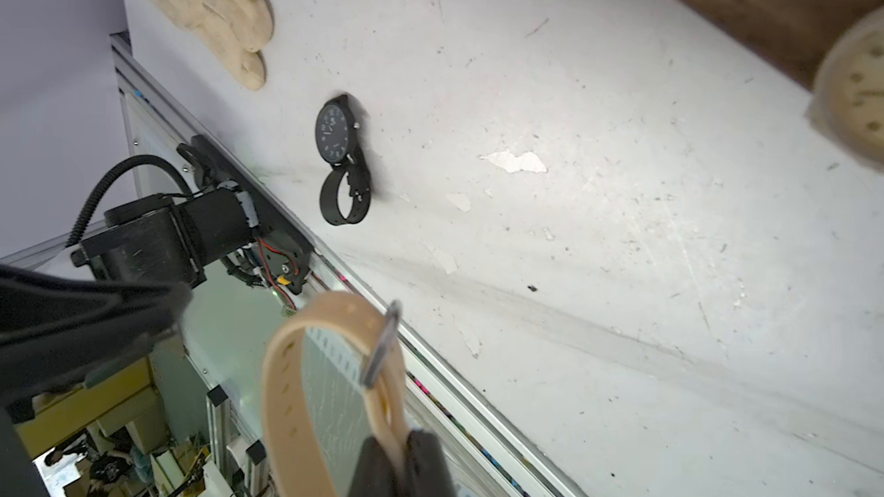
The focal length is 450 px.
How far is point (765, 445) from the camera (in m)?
0.205
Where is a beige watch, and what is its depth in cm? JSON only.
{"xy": [339, 312], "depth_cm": 9.6}
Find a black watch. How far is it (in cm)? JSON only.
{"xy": [335, 124], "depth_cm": 31.4}
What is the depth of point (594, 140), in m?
0.208
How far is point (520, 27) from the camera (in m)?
0.213
